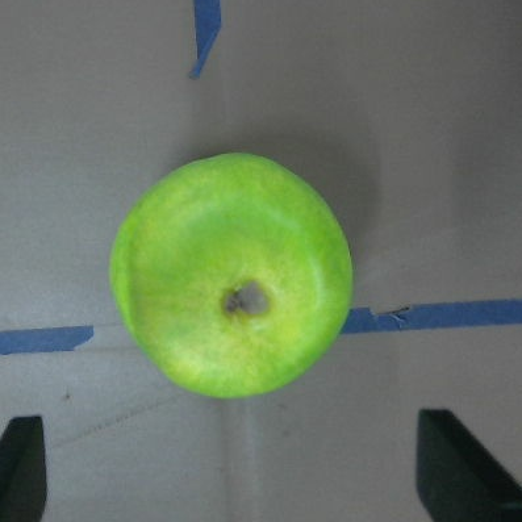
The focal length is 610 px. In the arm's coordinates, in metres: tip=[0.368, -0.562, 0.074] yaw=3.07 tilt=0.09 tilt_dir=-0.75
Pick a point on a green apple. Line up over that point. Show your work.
Green apple: pixel (229, 268)
Going straight down, the gripper lands at: (228, 391)
Gap right in the image ≈ 0.000 m
Gap up in the image ≈ 0.038 m
Image right, in the arm's axes = (cos(yaw), sin(yaw)) = (cos(3.07), sin(3.07)) = (-0.997, 0.072)
Image up, in the arm's axes = (-sin(yaw), cos(yaw)) = (-0.072, -0.997)
Move = gap right · image right + gap up · image up = 0.000 · (-0.997, 0.072) + 0.038 · (-0.072, -0.997) = (-0.003, -0.038) m
Goal = tip + move = (0.368, -0.562) + (-0.003, -0.038) = (0.365, -0.600) m
Distance to move = √((-0.003)² + (-0.038)²) = 0.038 m
Lined up before the move (within 0.02 m)? 0.038 ≥ 0.02, so no
